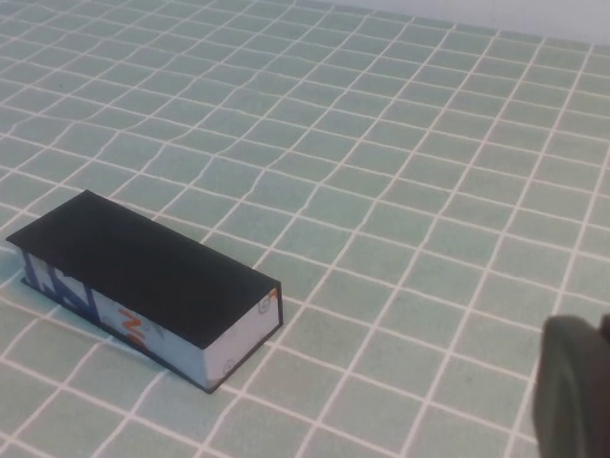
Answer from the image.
Where in the image do you see the case, and how far from the camera (in mm)? If something is missing from the image, reply 'absent'. Answer: [145, 289], 442 mm
